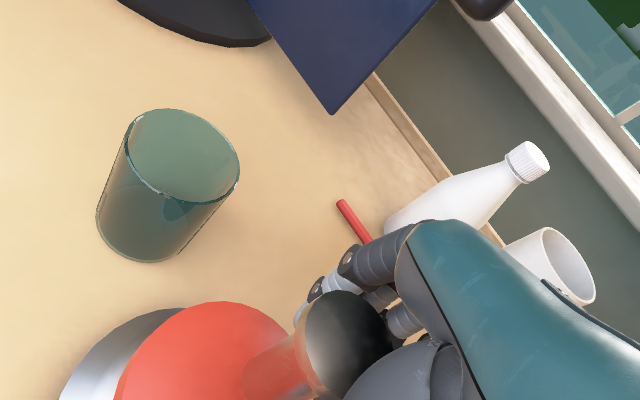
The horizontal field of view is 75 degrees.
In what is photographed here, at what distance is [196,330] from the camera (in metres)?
0.190

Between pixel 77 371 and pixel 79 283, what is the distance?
0.187 feet

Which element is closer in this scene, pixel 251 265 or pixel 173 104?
pixel 251 265

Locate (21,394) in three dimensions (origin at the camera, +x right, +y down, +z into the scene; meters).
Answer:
(-0.148, 0.097, 0.209)

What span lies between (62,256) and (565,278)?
17.18 inches

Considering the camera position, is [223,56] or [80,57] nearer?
[80,57]

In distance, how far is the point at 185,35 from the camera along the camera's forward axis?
41.6cm

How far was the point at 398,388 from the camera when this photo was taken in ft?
0.303

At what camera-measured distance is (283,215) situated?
0.369m

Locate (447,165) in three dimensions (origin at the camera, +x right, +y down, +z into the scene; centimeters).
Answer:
(34.9, -9.4, 115.1)

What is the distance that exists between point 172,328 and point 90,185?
148 mm

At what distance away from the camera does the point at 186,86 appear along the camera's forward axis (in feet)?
1.255

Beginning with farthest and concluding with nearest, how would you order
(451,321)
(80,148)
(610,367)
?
(80,148) → (451,321) → (610,367)

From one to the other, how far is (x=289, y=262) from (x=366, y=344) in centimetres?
22.2

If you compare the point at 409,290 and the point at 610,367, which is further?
the point at 409,290

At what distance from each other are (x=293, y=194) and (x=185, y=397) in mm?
236

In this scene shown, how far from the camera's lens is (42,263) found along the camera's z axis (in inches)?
9.60

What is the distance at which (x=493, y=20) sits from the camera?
89.7 cm

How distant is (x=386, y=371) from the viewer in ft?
0.320

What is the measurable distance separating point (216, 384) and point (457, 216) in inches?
10.19

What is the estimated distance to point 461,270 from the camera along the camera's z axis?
106 mm

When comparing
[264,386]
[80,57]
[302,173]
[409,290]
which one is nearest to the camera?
[409,290]

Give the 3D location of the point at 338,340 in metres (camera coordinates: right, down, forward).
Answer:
(0.005, 0.041, 0.123)
